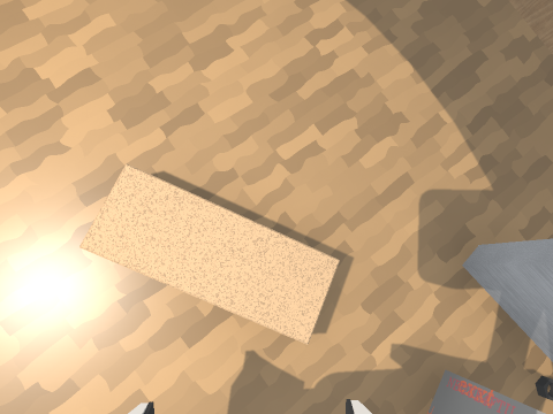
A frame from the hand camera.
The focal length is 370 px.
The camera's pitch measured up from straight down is 13 deg.
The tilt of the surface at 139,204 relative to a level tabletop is 0 deg.
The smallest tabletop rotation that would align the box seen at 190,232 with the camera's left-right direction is 23 deg.
